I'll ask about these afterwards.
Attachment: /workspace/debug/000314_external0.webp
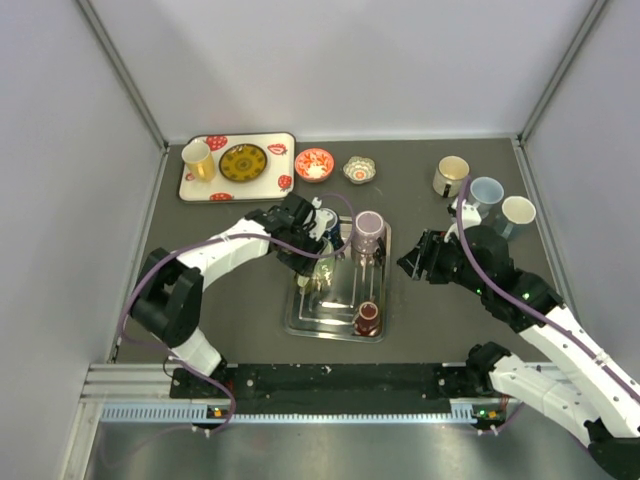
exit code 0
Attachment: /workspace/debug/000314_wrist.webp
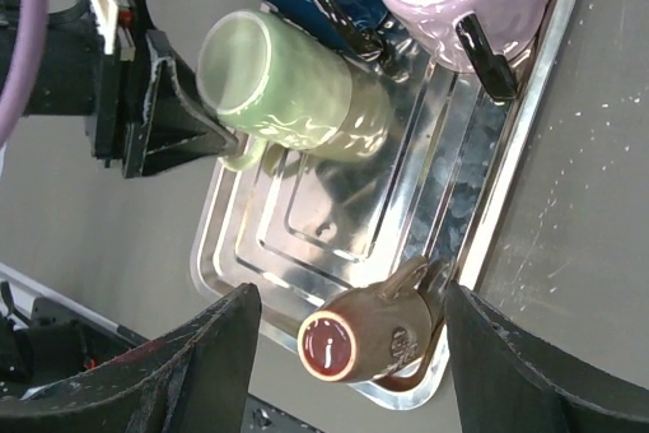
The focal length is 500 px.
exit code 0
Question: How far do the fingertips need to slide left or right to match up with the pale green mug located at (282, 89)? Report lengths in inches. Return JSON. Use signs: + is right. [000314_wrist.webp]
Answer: {"right_in": -2.0}

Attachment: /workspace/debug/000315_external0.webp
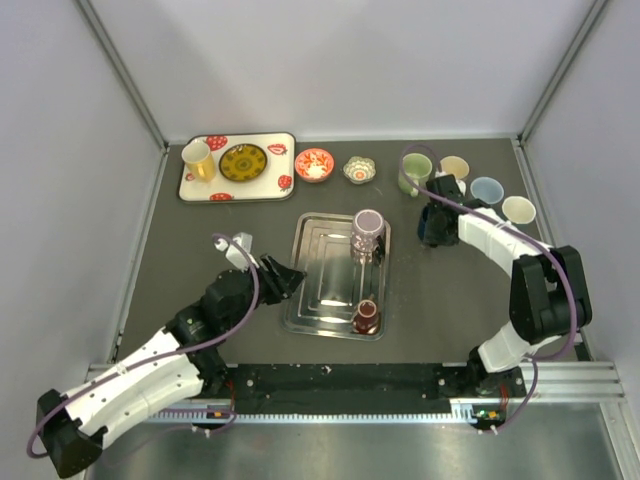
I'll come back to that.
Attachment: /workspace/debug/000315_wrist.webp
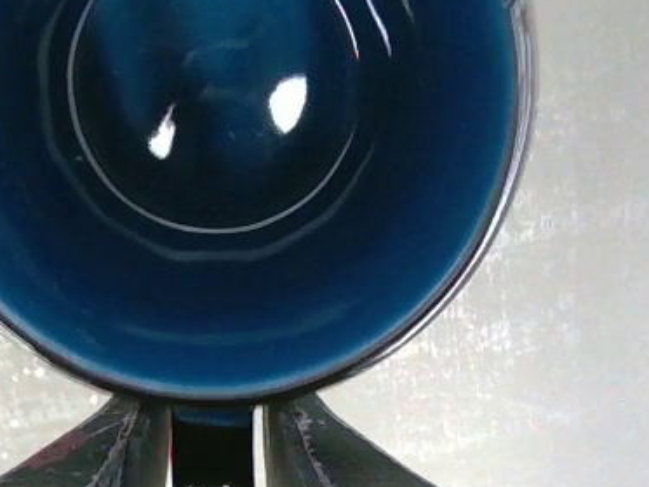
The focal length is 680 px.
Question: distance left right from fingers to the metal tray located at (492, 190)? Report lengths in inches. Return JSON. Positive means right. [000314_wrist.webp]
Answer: {"right_in": 3.5}

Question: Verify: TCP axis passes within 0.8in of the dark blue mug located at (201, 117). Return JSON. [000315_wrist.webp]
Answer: {"answer": false}

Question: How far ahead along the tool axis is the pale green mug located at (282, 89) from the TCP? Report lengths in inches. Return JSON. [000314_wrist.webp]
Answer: {"answer_in": 8.3}

